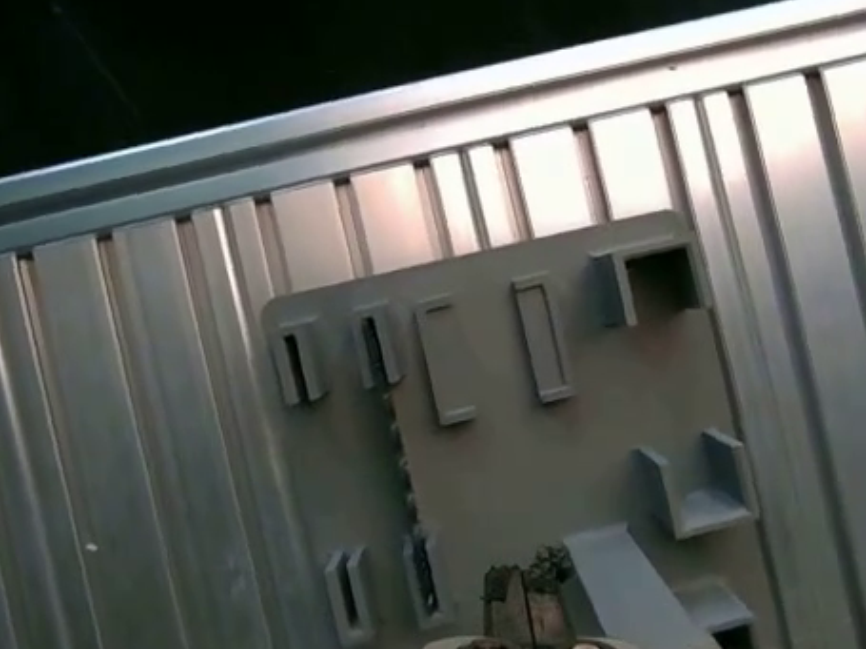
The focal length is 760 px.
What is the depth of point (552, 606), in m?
0.15
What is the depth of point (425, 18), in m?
1.19
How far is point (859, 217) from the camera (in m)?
0.37
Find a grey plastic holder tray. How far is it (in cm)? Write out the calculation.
Position in the image: (551, 368)
Edge pixels: (309, 531), (732, 436)
Size in the image = sqrt((732 - 309)^2 + (531 - 436)^2) = 434 px
Real size: about 20.2 cm
Distance = focal length * real size / size in the image = 760 * 20.2 / 434 = 35.4 cm
